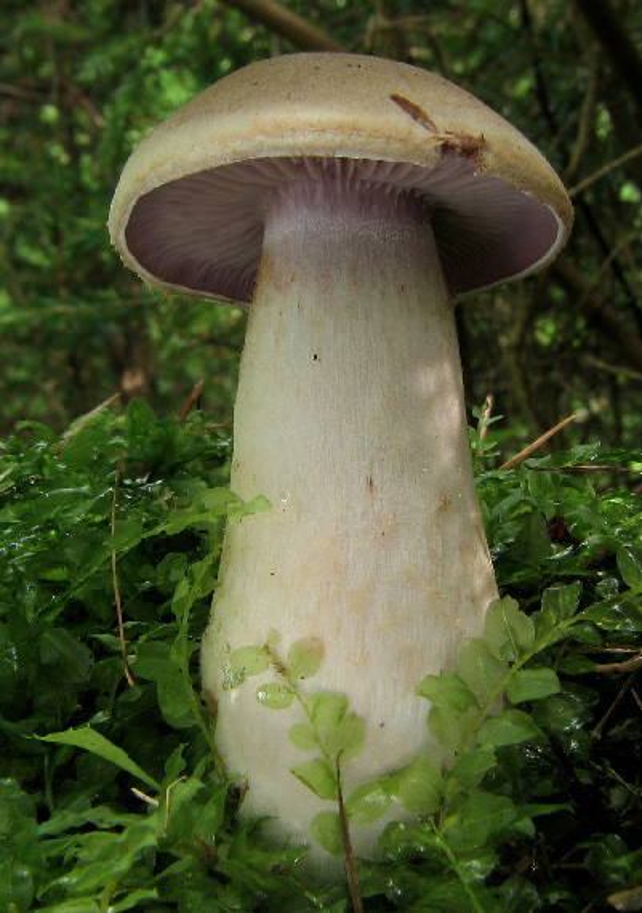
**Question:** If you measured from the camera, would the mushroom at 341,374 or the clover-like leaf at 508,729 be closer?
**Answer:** The clover-like leaf.

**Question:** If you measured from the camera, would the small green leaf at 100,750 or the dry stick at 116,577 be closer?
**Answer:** The small green leaf.

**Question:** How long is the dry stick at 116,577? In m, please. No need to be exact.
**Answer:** 0.03 metres.

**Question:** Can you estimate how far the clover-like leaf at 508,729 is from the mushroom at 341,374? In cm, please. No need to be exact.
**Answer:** 5 centimetres.

